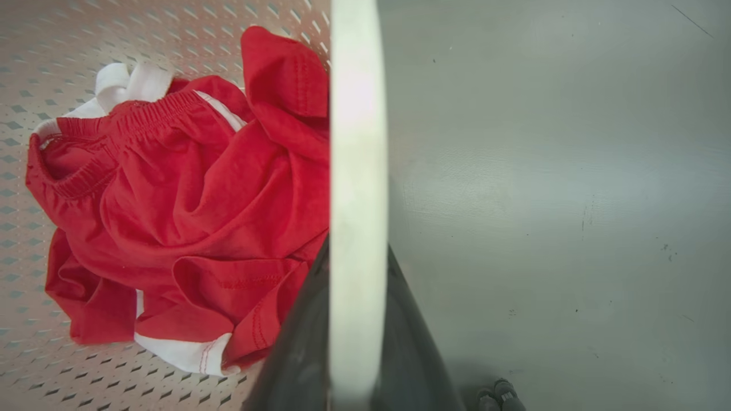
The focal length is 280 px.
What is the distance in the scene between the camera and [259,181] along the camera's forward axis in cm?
15.5

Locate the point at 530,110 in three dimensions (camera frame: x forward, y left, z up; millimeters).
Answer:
(184, -107, 78)

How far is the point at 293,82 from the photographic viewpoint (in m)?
0.143

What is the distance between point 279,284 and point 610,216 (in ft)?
0.683

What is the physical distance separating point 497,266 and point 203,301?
0.610 feet

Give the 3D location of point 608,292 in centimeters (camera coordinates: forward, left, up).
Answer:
(18.0, -15.7, -4.2)

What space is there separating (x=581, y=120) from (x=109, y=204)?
0.302 m

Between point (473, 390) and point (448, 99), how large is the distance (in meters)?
0.205

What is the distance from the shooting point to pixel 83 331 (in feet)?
0.563

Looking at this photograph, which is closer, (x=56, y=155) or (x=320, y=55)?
(x=320, y=55)

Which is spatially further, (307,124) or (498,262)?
(498,262)

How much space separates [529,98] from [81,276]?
0.339 meters

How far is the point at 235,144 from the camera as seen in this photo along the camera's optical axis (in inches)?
5.90

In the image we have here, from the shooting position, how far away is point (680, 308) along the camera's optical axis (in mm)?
173

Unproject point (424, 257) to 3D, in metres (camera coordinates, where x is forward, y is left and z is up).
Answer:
(0.199, -0.040, -0.020)

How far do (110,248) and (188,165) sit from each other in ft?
0.304

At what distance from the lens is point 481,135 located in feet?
0.622

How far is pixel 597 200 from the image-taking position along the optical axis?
0.179 meters

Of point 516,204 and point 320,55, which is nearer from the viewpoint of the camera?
point 320,55

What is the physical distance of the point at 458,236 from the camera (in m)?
0.196

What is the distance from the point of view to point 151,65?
17.7 cm
